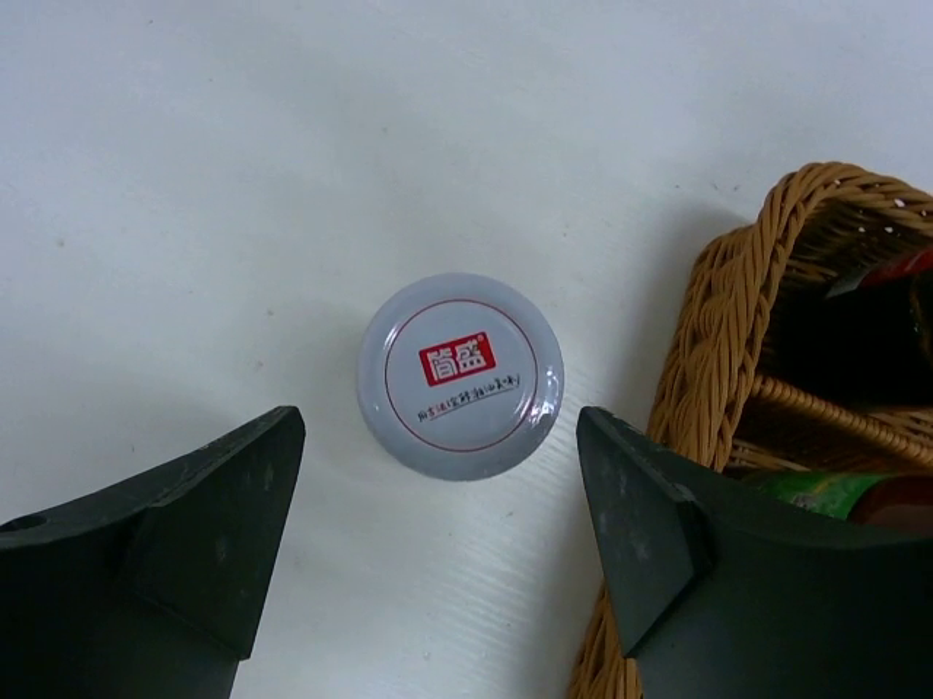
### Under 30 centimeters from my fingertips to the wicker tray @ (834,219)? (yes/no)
yes

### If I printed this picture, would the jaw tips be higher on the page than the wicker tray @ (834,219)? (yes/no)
no

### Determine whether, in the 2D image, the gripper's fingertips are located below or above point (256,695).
above

